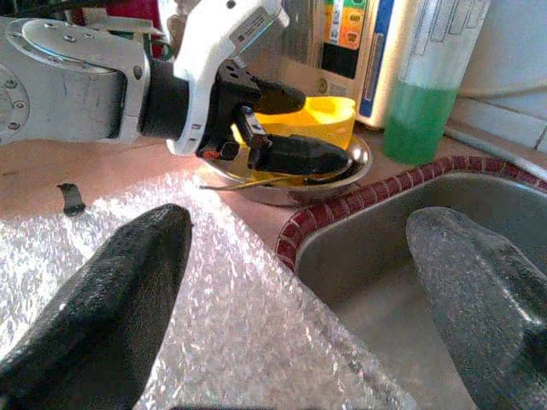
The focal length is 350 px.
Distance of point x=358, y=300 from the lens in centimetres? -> Roughly 37.7 centimeters from the viewpoint.
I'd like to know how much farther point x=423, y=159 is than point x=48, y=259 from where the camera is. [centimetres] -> Something like 16.0 centimeters.
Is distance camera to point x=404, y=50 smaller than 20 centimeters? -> No
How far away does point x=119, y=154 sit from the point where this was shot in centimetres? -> Estimated at 35.7 centimeters.
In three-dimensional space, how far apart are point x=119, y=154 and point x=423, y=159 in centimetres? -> It's about 32.0 centimeters.
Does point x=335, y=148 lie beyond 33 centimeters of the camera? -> No
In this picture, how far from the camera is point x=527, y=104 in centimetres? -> Close to 41.5 centimeters.
